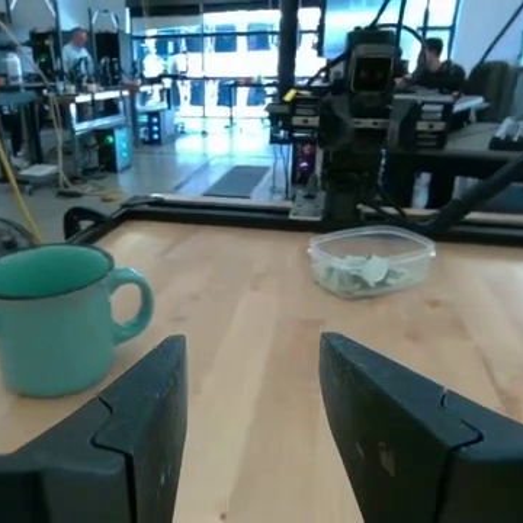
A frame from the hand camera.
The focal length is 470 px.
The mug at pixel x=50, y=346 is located 281 millimeters from the end effector's fingertips.
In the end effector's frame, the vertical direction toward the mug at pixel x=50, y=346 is down.
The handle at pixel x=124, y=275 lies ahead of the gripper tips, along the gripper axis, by 284 millimeters.
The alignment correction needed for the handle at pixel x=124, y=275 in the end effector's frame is 83 millimeters left and 92 millimeters down.
